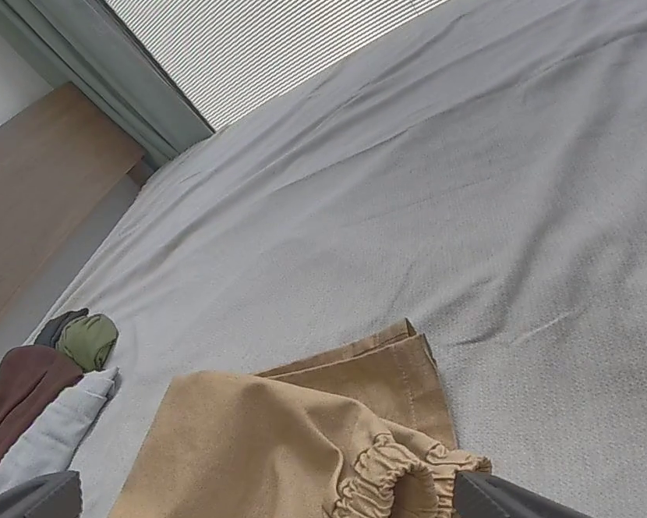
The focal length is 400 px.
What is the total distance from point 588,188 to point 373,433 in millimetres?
216

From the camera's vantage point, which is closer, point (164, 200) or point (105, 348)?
point (105, 348)

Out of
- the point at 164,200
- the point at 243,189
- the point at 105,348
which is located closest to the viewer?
the point at 105,348

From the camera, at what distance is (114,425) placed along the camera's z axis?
37.4cm

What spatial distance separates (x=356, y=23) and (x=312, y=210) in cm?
90.1

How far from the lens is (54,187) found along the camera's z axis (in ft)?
3.451

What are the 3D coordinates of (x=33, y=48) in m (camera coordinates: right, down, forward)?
(-0.978, -0.747, 1.087)

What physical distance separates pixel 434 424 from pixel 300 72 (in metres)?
1.225

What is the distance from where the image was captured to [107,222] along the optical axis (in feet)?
3.874

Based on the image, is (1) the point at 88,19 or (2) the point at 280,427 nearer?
(2) the point at 280,427

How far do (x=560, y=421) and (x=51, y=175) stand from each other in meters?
1.323

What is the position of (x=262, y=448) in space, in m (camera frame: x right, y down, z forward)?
(-0.031, 0.103, 0.205)

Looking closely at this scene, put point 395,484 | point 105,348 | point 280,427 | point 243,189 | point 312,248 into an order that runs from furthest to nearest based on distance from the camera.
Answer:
point 243,189 > point 105,348 > point 312,248 > point 280,427 > point 395,484

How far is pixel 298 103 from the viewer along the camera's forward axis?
35.26 inches

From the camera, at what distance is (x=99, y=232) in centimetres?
114.5

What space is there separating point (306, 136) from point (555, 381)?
22.54 inches

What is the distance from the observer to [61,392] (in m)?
0.435

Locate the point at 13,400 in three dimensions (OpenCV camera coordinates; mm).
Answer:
(-443, 205, 460)

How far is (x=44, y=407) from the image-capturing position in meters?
0.419

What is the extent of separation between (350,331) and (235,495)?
0.137 m

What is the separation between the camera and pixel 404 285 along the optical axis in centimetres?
28.9

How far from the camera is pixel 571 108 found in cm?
32.2

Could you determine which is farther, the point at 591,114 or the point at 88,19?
the point at 88,19
